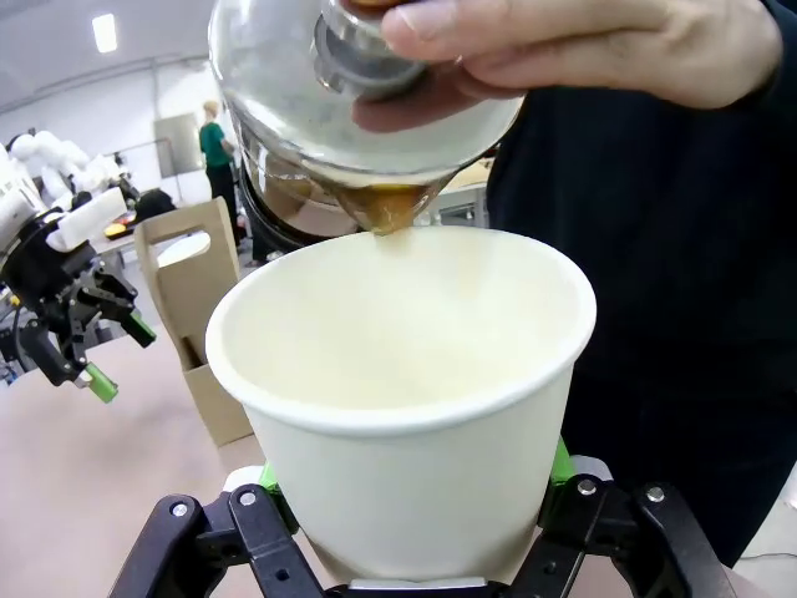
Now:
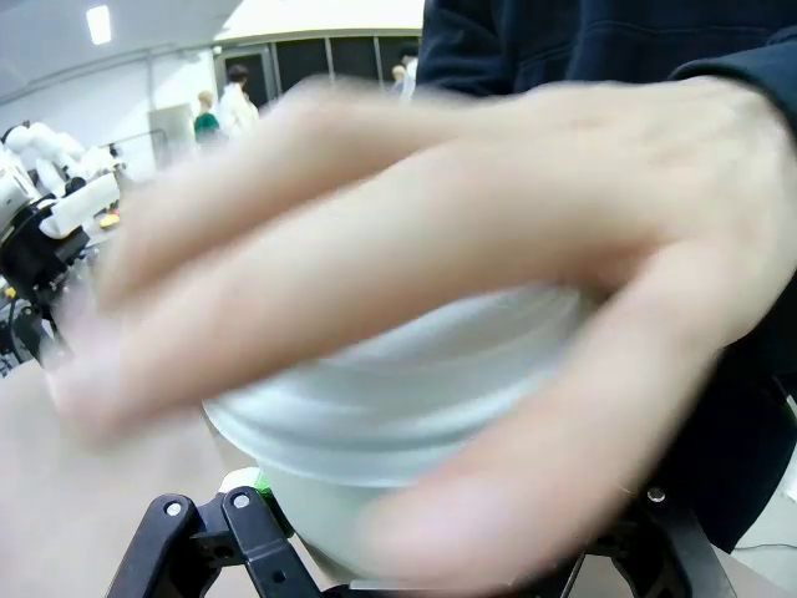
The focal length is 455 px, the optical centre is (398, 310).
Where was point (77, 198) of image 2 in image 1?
[84, 213]
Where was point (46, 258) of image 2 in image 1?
[53, 272]
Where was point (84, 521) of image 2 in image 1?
[87, 526]
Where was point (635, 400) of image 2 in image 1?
moved
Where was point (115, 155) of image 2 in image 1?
[120, 163]
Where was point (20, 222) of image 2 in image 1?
[27, 235]
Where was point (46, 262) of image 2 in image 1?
[53, 275]
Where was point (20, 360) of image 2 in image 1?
[25, 368]
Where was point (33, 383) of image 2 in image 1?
[36, 391]
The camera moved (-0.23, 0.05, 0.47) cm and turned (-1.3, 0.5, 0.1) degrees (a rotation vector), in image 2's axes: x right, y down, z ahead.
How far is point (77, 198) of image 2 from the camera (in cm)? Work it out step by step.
Match in image 1: (84, 213)
Lens distortion: too large to triangulate
Estimated depth: about 28.7 cm
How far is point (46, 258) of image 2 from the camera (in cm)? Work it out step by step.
Match in image 1: (53, 272)
Lens distortion: too large to triangulate
Estimated depth: about 30.5 cm
